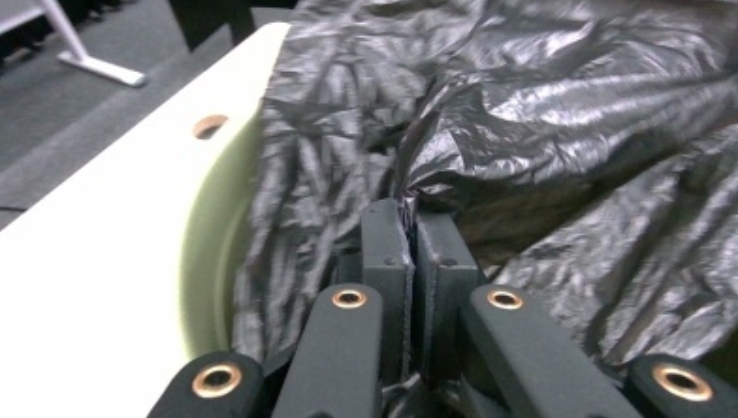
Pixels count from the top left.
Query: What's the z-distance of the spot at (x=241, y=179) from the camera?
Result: 18cm
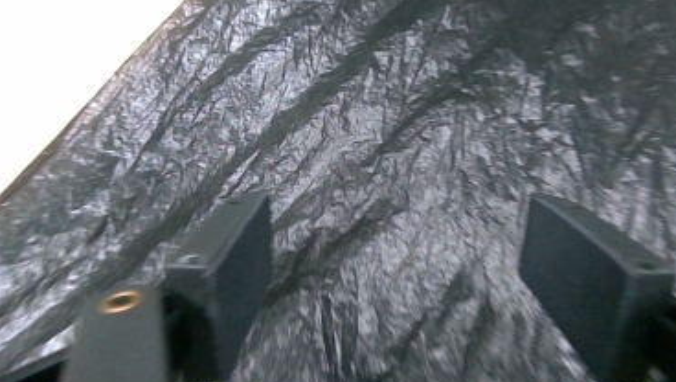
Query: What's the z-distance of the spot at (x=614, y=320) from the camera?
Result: 7cm
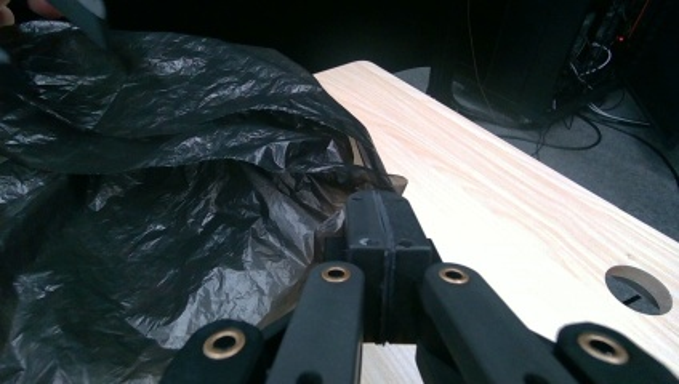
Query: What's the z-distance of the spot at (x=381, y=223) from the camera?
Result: 9cm
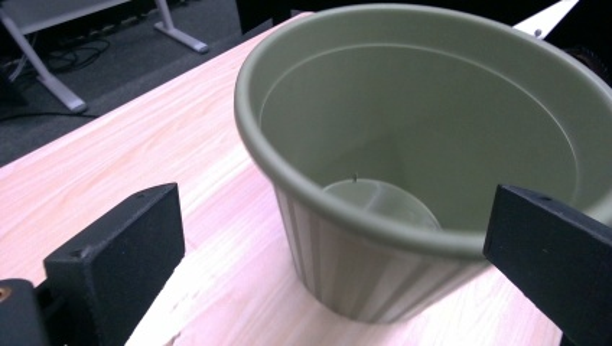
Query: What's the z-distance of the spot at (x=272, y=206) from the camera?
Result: 36cm
